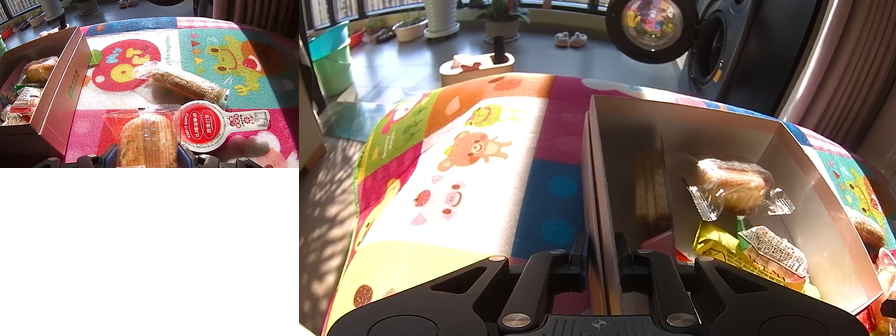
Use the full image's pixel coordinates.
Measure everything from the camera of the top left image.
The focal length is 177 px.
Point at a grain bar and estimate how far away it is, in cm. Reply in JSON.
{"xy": [185, 85], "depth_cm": 21.0}
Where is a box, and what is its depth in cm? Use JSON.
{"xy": [58, 116], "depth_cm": 19.1}
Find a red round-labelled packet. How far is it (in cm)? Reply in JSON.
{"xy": [202, 125], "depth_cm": 17.2}
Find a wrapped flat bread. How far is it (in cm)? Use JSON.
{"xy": [147, 149], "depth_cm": 12.3}
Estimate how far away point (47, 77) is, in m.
0.247
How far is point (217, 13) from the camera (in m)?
0.483
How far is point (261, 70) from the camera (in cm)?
23.6
